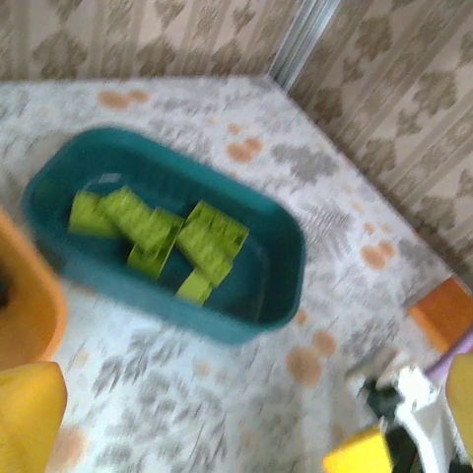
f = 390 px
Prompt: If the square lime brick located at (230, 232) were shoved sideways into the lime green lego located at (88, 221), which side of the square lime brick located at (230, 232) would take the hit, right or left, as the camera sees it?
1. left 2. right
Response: 1. left

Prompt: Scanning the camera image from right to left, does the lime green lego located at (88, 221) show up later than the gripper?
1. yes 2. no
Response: 1. yes

